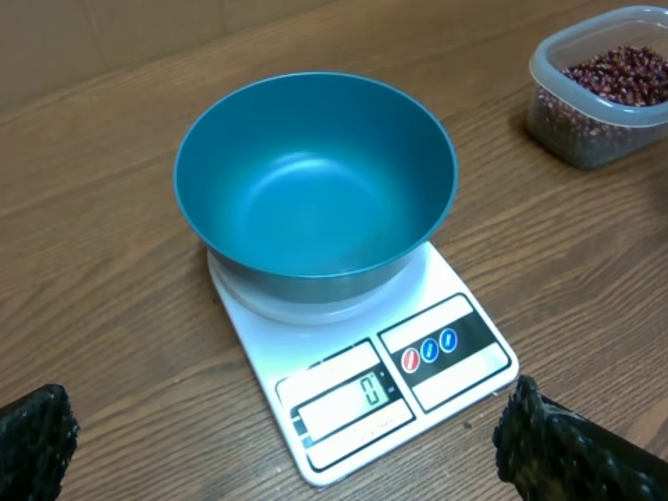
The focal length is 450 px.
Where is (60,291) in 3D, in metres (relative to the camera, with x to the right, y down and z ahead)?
(-0.211, 0.032, 0.330)

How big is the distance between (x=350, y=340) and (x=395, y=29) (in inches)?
16.34

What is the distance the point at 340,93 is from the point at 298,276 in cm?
15.9

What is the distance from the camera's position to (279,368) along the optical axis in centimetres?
28.0

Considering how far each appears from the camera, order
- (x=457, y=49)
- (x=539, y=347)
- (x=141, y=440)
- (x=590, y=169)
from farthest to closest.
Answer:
(x=457, y=49) > (x=590, y=169) > (x=539, y=347) > (x=141, y=440)

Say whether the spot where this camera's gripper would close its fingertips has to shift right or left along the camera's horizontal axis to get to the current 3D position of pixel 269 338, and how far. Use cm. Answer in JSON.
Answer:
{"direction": "left", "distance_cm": 3.3}

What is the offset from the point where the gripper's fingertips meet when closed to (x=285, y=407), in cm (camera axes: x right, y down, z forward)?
(-2.0, 6.0, 17.5)

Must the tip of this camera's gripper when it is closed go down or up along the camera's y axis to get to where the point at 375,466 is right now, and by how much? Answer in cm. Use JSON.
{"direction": "down", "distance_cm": 9.5}

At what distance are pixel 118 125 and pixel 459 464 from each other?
16.62 inches

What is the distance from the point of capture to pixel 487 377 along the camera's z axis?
0.950 ft

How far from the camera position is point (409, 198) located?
31.7 centimetres

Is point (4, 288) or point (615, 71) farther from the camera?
point (615, 71)

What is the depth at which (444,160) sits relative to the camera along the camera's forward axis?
28.2 cm

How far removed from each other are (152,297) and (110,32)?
1.059 ft

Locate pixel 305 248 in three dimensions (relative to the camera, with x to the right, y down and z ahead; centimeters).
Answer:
(-2.1, -0.1, 31.4)

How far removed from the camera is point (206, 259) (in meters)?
0.35

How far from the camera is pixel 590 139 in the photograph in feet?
1.27

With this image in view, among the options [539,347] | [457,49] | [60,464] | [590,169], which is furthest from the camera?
[457,49]

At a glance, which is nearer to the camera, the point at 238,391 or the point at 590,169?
the point at 238,391

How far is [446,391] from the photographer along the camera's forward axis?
0.28 meters

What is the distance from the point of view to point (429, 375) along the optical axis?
0.940 feet

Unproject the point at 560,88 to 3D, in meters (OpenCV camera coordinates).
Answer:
(0.177, -0.128, 0.370)

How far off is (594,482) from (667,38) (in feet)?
1.64

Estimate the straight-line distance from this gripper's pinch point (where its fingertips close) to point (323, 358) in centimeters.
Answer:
19.3

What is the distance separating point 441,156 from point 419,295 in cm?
9.3

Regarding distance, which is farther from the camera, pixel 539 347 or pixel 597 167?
pixel 597 167

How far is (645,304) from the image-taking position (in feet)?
1.12
